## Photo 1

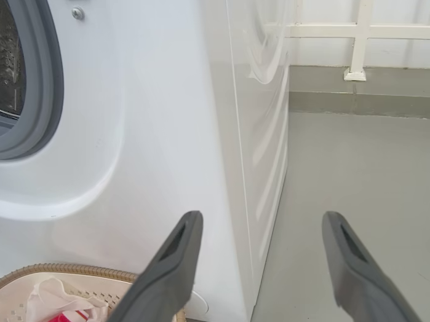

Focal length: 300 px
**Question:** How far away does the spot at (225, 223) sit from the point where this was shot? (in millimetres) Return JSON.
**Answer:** {"value_mm": 303}

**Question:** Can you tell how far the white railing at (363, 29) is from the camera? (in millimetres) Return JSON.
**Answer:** {"value_mm": 976}

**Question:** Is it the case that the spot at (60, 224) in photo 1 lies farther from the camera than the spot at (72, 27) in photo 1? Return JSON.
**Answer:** {"value": true}

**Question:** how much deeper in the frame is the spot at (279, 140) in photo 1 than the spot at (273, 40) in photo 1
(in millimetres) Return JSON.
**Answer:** {"value_mm": 149}

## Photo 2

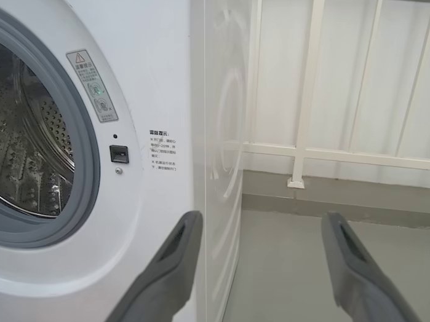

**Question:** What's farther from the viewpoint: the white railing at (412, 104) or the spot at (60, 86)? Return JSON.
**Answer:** {"value": "white railing at (412, 104)"}

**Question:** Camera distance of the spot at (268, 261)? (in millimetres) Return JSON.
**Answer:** {"value_mm": 924}

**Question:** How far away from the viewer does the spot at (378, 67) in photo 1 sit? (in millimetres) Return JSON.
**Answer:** {"value_mm": 1140}

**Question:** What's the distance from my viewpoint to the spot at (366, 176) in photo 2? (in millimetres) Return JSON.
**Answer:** {"value_mm": 1374}

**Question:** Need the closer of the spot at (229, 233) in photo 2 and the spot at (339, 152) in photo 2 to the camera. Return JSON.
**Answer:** {"value": "spot at (229, 233) in photo 2"}

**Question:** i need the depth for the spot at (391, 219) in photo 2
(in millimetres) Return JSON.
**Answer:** {"value_mm": 1116}

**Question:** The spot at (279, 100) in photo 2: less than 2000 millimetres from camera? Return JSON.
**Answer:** {"value": true}

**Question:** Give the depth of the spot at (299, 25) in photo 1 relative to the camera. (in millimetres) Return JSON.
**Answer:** {"value_mm": 1067}

